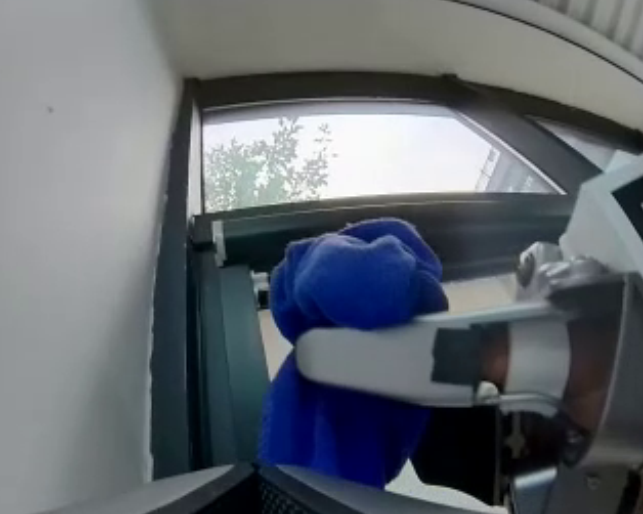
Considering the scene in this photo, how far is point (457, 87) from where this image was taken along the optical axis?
1.117 meters

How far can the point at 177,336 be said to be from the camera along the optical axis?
224 millimetres

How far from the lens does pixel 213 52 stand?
878 millimetres

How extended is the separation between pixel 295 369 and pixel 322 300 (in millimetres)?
40

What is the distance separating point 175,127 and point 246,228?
39.2cm

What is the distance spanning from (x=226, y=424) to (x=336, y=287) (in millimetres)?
149

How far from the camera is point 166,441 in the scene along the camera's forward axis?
0.162m

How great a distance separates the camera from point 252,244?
0.314 m

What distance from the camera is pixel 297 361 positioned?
13.2 centimetres

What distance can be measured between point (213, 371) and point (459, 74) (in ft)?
4.609

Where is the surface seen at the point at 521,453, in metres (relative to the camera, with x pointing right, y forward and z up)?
(0.085, 0.103, -0.073)

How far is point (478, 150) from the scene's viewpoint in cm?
105.6

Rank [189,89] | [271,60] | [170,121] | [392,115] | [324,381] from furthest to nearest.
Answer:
[392,115]
[271,60]
[189,89]
[170,121]
[324,381]

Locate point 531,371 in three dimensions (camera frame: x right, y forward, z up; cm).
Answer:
(7.1, 9.2, -3.4)

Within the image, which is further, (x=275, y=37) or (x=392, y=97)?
(x=392, y=97)

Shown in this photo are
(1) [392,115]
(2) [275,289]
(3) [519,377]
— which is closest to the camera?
(3) [519,377]

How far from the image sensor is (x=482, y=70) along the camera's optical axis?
46.54 inches

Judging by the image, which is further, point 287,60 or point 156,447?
point 287,60

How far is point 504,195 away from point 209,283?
0.421 metres

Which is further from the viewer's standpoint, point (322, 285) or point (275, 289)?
point (275, 289)

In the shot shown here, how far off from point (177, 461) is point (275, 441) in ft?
0.317

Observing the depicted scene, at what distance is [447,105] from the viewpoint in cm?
116.9

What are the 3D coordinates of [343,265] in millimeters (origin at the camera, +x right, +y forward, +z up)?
(8, 116, -3)
